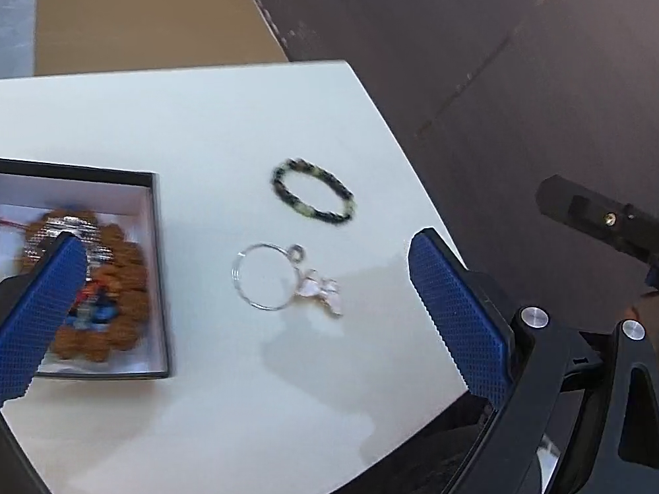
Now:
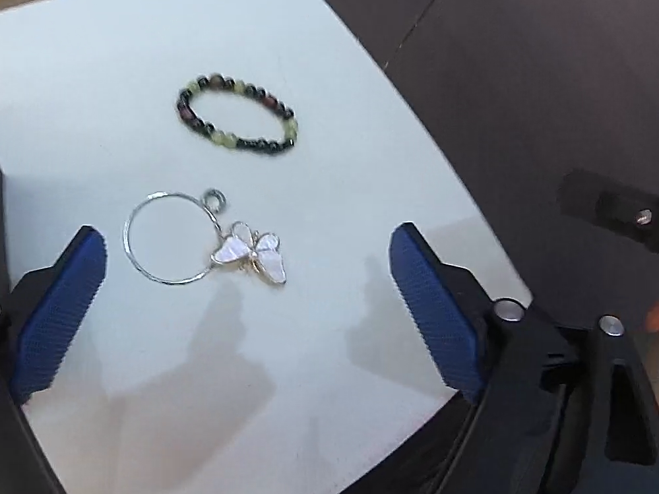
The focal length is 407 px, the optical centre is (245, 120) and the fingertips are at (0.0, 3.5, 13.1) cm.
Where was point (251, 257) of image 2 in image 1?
[321, 295]
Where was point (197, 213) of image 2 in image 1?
[283, 260]
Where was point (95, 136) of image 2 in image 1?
[210, 195]
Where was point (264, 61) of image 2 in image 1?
[334, 152]
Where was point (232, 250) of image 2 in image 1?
[309, 289]
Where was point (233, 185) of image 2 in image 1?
[309, 243]
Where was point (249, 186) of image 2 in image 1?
[320, 245]
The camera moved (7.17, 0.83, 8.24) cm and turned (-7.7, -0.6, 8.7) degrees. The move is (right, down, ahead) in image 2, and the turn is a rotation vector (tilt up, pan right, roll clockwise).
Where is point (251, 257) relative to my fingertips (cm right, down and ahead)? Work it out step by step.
Same point in image 1: (321, 295)
Lens distortion: too large to triangulate
Depth: about 20.5 cm
Right of the camera: about 0.3 cm
Down from the camera: about 7.2 cm
From the fingertips = (right, down, depth) - fingertips = (0.3, 7.2, 20.5) - (0.0, 3.5, 13.1) = (0.3, 3.7, 7.4) cm
Would the fingertips close on that exact spot? no
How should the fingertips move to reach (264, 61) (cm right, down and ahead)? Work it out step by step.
Same point in image 1: (334, 152)
Lens distortion: small
Corrected for the turn = (334, 152) rotated by (7.7, 0.6, -8.7) degrees = (338, 83)
Shift in x = 338 - 264 = 74 px
Pixels from centre = 338 - 245 = 93 px
Depth = (focal length * move right - pixels from centre * move ahead) / shift = (407 * 7.17 - 93 * 8.24) / 74 = (2918.19 - 766.32) / 74 = 2151.87 / 74 = 29.1 cm
Right of the camera = (x - centre x) * depth / focal length = (264 - 245) * 29.1 / 407 = 1.4 cm
Down from the camera = (y - centre y) * depth / focal length = (61 - 120) * 29.1 / 407 = -4.2 cm
From the fingertips = (right, down, depth) - fingertips = (1.4, -4.2, 29.1) - (0.0, 3.5, 13.1) = (1.4, -7.7, 16.0) cm
Would the fingertips close on that exact spot? no
